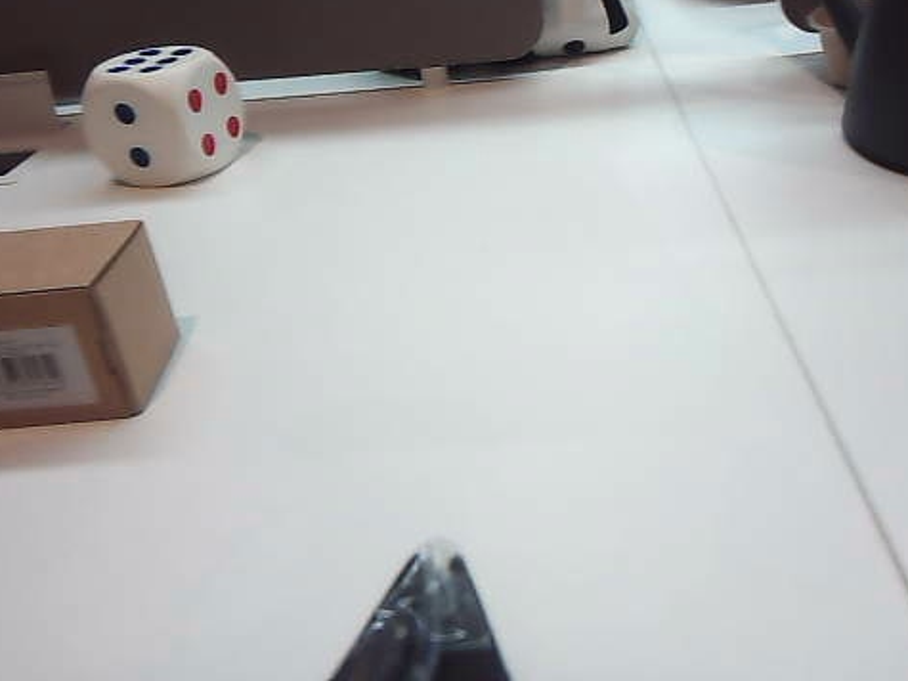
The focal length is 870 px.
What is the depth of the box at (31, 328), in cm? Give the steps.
True span ≈ 8.8 cm
Endpoints: (23, 231), (40, 424)
Apparent span = √((40 − 23)² + (424 − 231)²) = 194 px
Depth = focal length × true span / apparent span = 870 × 8.8 / 194 = 39.5 cm
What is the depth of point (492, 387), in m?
0.38
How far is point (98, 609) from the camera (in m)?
0.29
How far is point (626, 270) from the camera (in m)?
0.46
